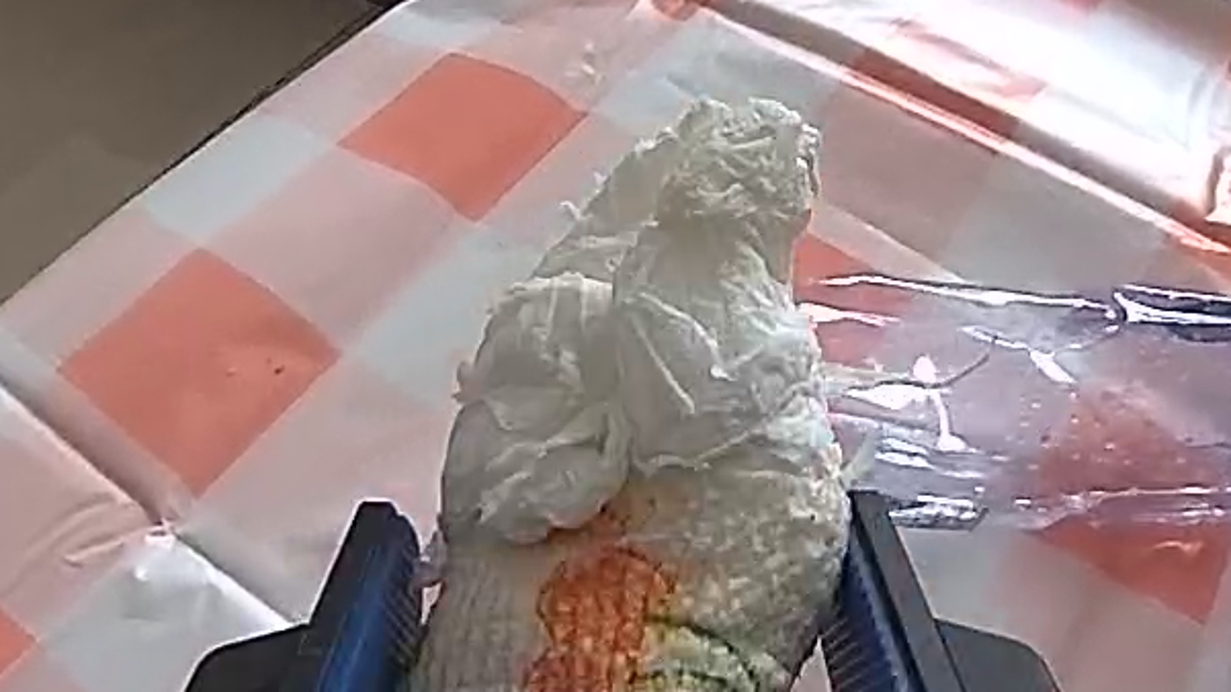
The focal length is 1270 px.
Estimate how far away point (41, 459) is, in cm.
29.5
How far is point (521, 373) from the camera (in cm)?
11.4
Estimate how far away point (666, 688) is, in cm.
9.7
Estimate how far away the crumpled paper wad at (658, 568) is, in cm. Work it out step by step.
True size ≈ 3.5 cm
Opposite edges: (440, 526), (832, 603)
Apparent size = √((832 − 440)² + (603 − 526)²) = 399 px
Depth = focal length × true size ÷ apparent size = 1270 × 3.5 ÷ 399 = 11.1 cm
